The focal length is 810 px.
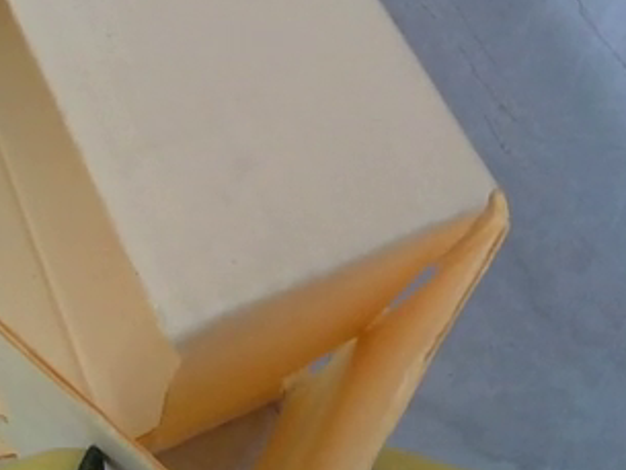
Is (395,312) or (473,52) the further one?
(473,52)

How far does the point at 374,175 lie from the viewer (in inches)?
3.29

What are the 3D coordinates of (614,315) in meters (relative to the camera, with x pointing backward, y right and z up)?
(-0.184, 0.064, -0.017)

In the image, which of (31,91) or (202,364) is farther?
(31,91)

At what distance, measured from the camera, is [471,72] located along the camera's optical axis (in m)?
0.199

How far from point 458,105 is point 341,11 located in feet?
0.365

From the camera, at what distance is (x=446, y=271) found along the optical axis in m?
0.090

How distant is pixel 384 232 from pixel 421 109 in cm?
1.5

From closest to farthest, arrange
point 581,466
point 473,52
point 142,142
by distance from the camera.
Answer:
point 142,142
point 581,466
point 473,52

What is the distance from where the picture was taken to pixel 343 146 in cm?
8.4

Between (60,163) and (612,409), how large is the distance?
0.437 feet

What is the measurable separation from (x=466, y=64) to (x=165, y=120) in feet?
0.433

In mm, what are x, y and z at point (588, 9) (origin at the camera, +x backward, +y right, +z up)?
(-204, 67, 56)

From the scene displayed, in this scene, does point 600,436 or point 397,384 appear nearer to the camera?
point 397,384

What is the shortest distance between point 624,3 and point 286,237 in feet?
0.521

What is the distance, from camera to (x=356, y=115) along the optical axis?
85 millimetres

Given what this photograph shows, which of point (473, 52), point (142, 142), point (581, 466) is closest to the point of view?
point (142, 142)

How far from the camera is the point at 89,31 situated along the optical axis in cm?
8.3

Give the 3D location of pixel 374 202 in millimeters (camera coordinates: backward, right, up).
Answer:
(-82, 6, 3)

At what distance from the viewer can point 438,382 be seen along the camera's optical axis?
17.9cm

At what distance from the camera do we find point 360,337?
11.0 cm

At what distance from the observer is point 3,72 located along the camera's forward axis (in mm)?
193

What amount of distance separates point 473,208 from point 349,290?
0.61 inches
